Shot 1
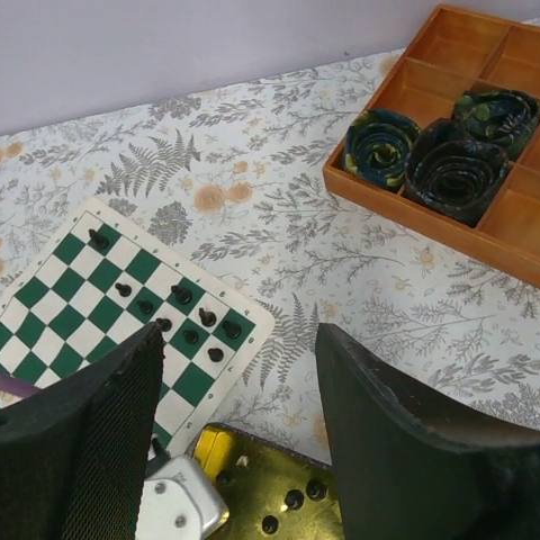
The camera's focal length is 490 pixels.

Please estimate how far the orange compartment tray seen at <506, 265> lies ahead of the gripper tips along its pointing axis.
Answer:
232 mm
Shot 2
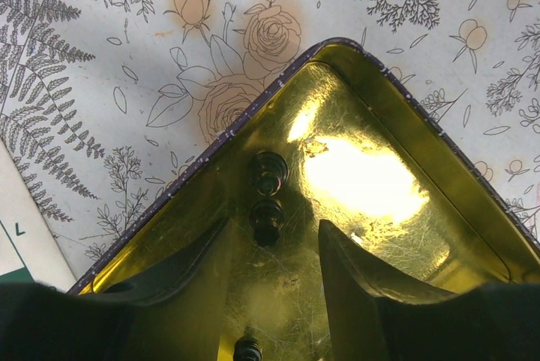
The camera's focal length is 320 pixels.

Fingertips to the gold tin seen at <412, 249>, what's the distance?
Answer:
77 mm
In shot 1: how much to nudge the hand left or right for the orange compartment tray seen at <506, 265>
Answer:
Right by 261 mm
